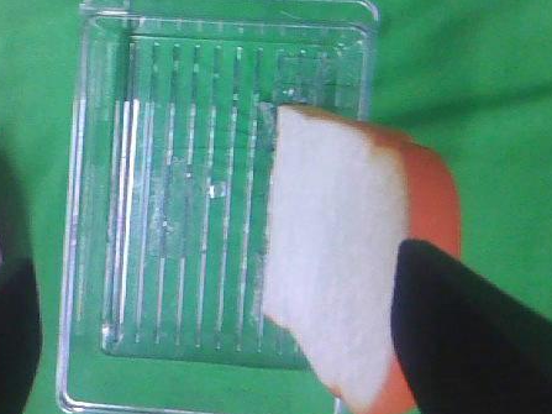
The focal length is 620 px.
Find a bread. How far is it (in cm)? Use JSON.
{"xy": [356, 189], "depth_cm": 22.3}
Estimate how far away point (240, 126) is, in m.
0.324
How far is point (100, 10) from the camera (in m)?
0.284
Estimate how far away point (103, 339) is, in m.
0.336
